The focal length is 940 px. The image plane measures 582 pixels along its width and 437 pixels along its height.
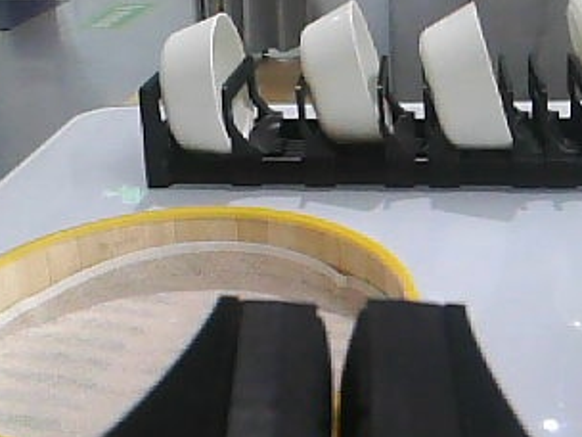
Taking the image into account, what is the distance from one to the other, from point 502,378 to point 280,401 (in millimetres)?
402

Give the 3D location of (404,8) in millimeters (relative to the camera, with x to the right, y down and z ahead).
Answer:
(193, -355, 1565)

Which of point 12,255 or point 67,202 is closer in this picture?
point 12,255

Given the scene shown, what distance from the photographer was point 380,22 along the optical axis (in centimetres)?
155.1

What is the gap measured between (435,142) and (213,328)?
24.44 inches

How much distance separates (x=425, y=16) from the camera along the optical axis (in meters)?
1.57

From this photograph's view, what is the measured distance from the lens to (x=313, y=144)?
73.8 cm

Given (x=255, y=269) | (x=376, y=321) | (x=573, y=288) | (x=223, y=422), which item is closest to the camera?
(x=223, y=422)

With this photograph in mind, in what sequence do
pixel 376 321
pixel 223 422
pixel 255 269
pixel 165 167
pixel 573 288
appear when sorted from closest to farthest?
1. pixel 223 422
2. pixel 376 321
3. pixel 255 269
4. pixel 573 288
5. pixel 165 167

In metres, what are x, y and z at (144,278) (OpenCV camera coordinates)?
(-0.081, 0.033, 0.526)

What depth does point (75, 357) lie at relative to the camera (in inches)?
18.40

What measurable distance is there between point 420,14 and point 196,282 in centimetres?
114.2

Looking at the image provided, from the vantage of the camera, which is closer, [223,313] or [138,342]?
[223,313]

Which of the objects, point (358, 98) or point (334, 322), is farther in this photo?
point (358, 98)

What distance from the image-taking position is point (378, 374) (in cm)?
9.9

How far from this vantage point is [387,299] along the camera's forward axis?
114 millimetres

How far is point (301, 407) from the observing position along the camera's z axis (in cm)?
9.3

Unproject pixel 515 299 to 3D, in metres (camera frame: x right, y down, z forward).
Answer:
(0.132, 0.048, 0.549)

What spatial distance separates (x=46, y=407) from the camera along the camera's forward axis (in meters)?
0.43

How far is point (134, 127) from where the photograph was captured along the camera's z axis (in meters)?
0.89

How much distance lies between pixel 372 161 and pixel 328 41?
3.87 inches

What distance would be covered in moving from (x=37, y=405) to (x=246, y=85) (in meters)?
0.42

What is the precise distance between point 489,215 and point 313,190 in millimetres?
140
